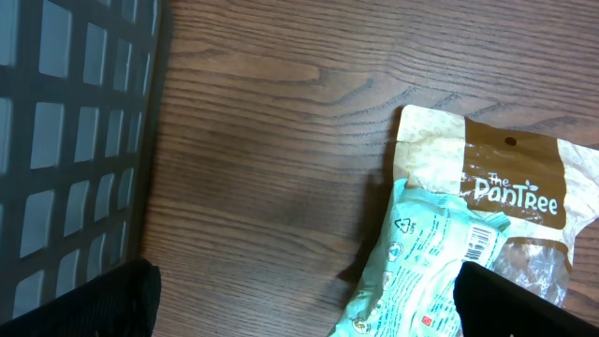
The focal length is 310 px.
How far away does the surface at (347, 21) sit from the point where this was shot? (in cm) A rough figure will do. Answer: 22
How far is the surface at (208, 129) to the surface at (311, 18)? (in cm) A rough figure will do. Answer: 11
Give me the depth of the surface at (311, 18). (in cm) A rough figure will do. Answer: 22
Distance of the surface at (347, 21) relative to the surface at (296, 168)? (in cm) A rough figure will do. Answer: 11
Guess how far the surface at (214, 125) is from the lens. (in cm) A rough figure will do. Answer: 24
